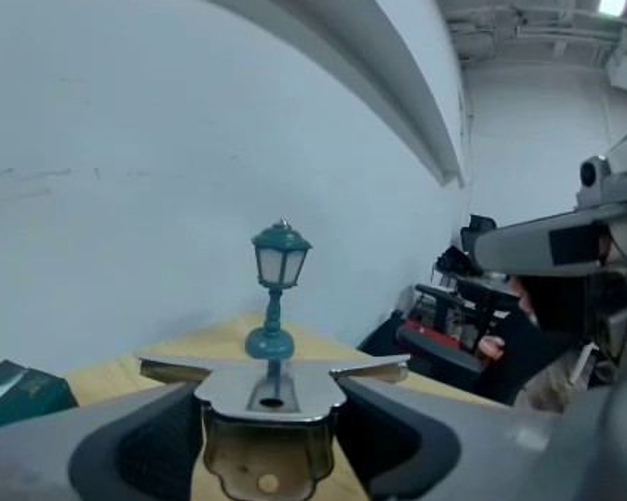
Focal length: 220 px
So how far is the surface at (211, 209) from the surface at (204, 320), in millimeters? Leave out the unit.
205
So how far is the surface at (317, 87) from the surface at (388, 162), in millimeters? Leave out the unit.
484
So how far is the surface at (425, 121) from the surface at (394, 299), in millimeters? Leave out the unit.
948
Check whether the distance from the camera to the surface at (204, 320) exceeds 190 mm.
Yes.
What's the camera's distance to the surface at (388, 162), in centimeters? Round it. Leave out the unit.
89
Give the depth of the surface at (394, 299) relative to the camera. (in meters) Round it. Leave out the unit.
1.25
